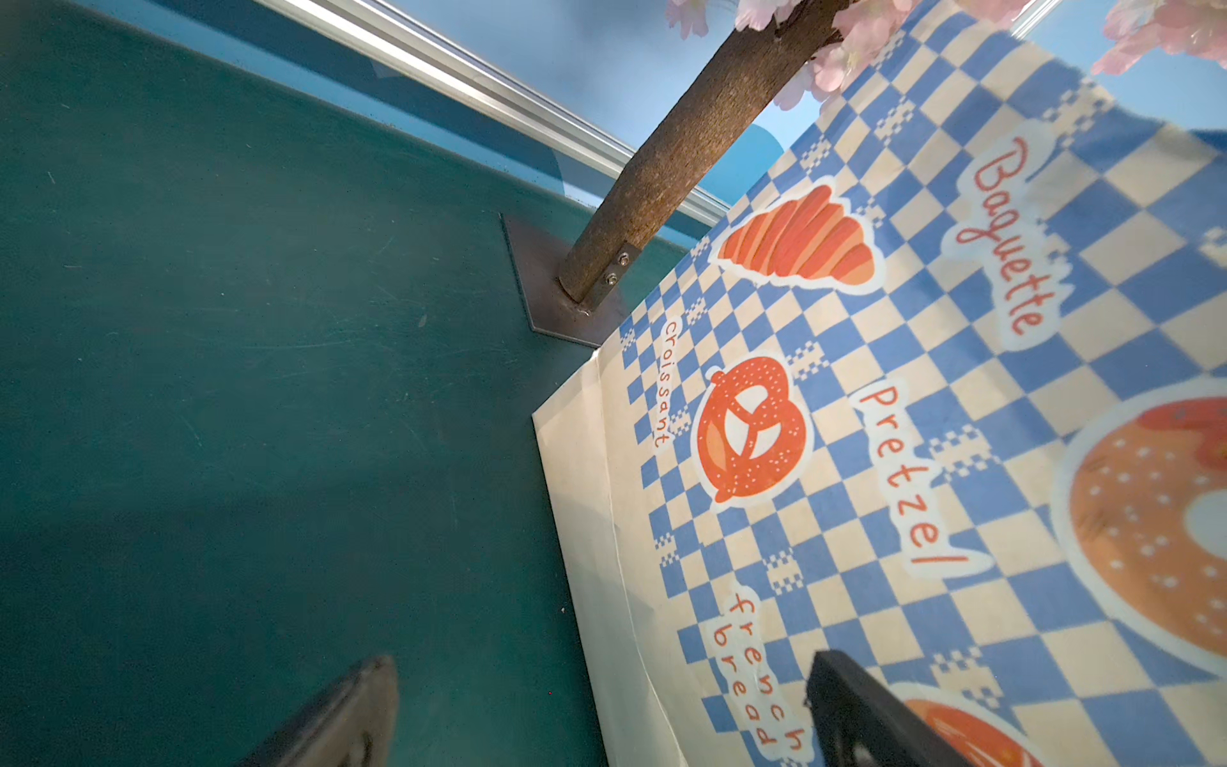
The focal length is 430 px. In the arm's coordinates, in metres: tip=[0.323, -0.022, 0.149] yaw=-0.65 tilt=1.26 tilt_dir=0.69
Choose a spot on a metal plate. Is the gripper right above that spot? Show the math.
Metal plate: at (539, 251)
Going straight down, the gripper lands at: (417, 725)
Offset right in the picture ≈ 0.014 m
Offset up in the picture ≈ 0.353 m
Picture right, in the arm's axes = (cos(yaw), sin(yaw)) = (cos(-0.65), sin(-0.65)) = (0.796, -0.605)
Picture up, in the arm's axes = (-sin(yaw), cos(yaw)) = (0.605, 0.796)
Move = offset right * picture right + offset up * picture up = 0.014 * (0.796, -0.605) + 0.353 * (0.605, 0.796) = (0.225, 0.273) m
New position = tip + move = (0.323, -0.022) + (0.225, 0.273) = (0.548, 0.251) m
Length of the move = sqrt(0.225^2 + 0.273^2) = 0.354 m
Lined up (within 0.02 m)? 0.354 >= 0.02, so no
